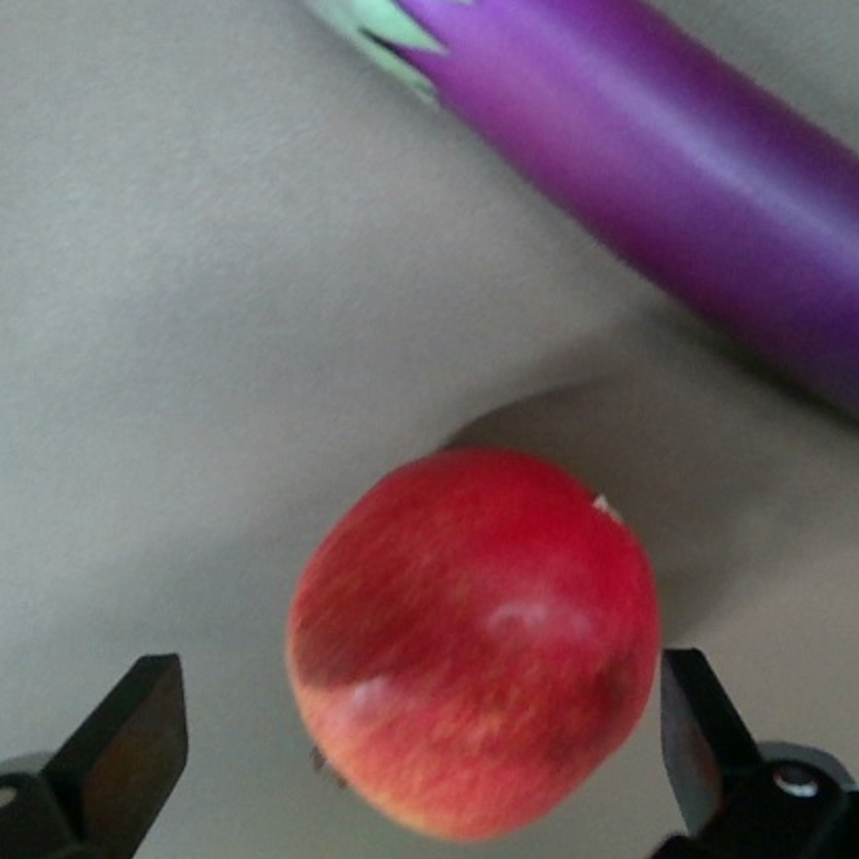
Prompt: Sliding a ruler held flat across the picture from its top edge downward, which of the apple at x=477, y=642 or the eggplant at x=763, y=220 does the ruler reach first? Return JSON.
Response: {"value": "the eggplant"}

Prompt: If the image is revealed gradually from the bottom up, which of the eggplant at x=763, y=220 or the apple at x=477, y=642 appears first? Return JSON.
Response: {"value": "the apple"}

Prompt: If the apple at x=477, y=642 were spun around to face directly toward the eggplant at x=763, y=220, which side of the picture would it be facing, left or right? Return JSON.
Response: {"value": "right"}

Prompt: Does a push to the left in the image carry the eggplant at x=763, y=220 away from or toward the apple at x=477, y=642? Return JSON.
Response: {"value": "toward"}

